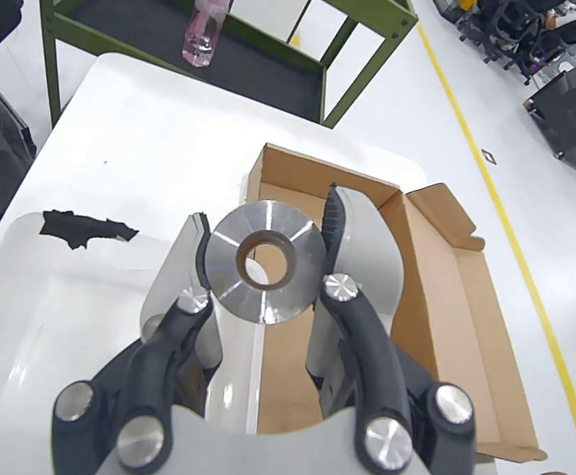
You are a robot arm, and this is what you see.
Tell which is farther away: the spot at column 23, row 194 or the silver metal bushing at column 236, row 292. Use a full sentence.
Answer: Depth comparison of the spot at column 23, row 194 and the silver metal bushing at column 236, row 292: the farther is the spot at column 23, row 194.
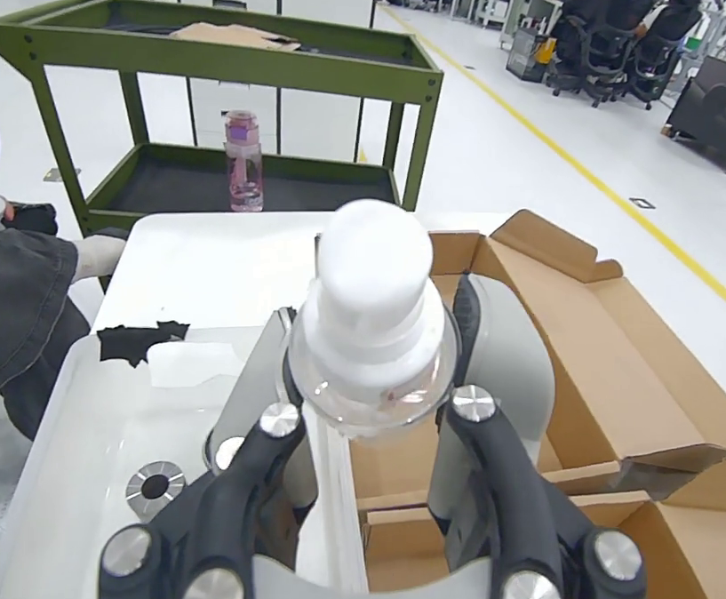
Tell which is farther away: the spot at column 24, row 447 or the spot at column 386, row 530. Use a full sentence.
Answer: Depth comparison of the spot at column 24, row 447 and the spot at column 386, row 530: the farther is the spot at column 24, row 447.
